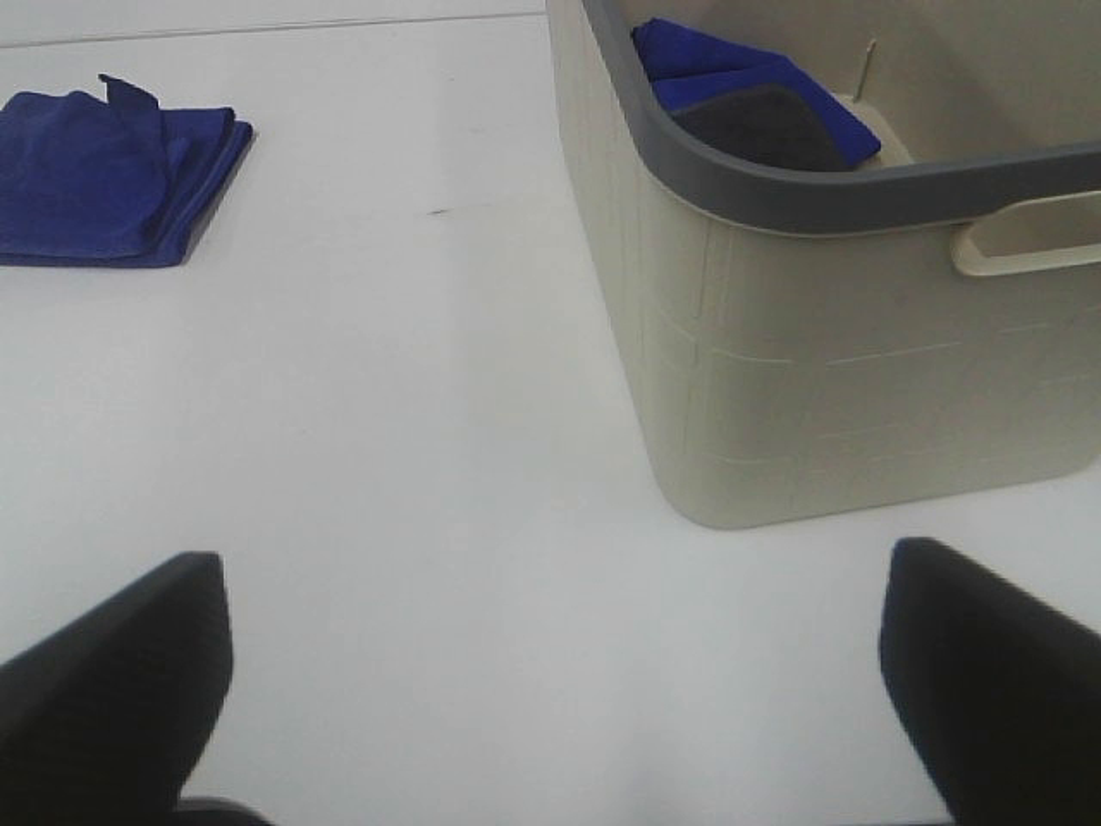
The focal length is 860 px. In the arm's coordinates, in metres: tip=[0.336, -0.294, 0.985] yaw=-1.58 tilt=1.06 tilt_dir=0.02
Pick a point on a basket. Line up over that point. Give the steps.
Basket: pixel (826, 398)
Going straight down, the gripper lands: below the picture
Gap right in the picture: about 0.099 m
Gap up in the picture: about 0.143 m
Picture right, in the arm's axes = (cos(yaw), sin(yaw)) = (cos(-1.58), sin(-1.58)) = (-0.009, -1.000)
Picture up, in the arm's axes = (-sin(yaw), cos(yaw)) = (1.000, -0.009)
Move = gap right * picture right + gap up * picture up = 0.099 * (-0.009, -1.000) + 0.143 * (1.000, -0.009) = (0.142, -0.100) m
New position = tip + move = (0.336, -0.294) + (0.142, -0.100) = (0.478, -0.394) m
Length of the move = sqrt(0.142^2 + (-0.100)^2) = 0.174 m
Lined up before moving (within 0.02 m)? 0.174 >= 0.02, so no
